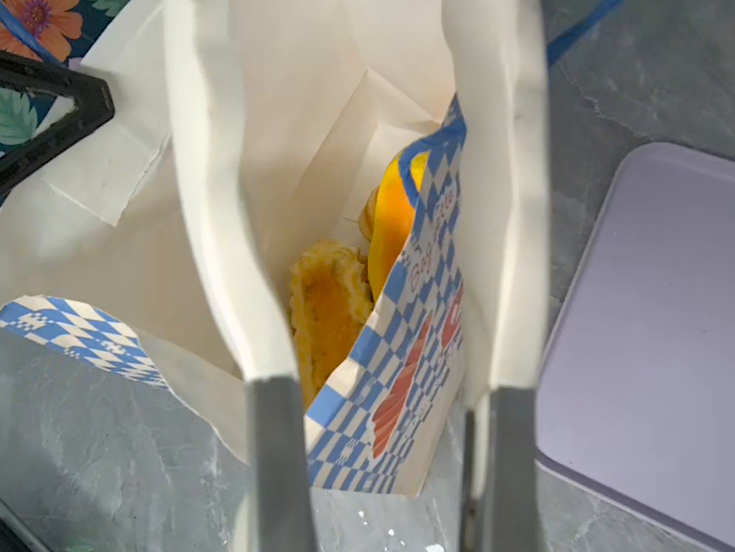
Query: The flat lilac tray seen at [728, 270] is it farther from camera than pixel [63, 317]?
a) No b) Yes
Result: b
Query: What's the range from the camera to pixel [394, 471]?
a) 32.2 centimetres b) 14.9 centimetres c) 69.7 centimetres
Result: a
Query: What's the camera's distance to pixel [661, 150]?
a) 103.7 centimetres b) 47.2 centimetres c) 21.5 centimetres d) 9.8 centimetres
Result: b
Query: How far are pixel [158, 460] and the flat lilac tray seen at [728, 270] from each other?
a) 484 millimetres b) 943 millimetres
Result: a
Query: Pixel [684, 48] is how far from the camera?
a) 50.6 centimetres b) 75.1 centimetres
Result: a
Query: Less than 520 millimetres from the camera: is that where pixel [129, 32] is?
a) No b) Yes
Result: b
